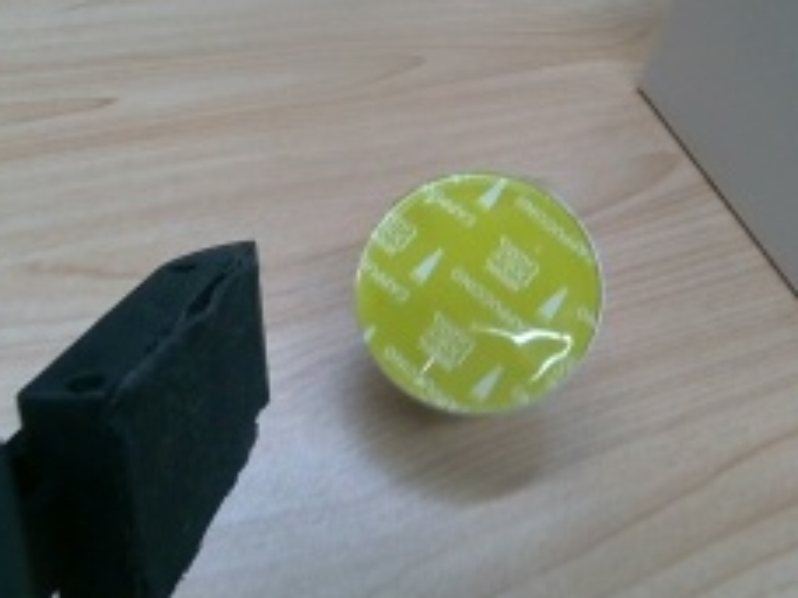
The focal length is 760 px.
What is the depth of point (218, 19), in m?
0.255
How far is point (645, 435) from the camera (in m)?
0.186
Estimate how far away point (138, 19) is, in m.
0.248
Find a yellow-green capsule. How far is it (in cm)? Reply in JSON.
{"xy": [481, 295], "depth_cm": 15.9}
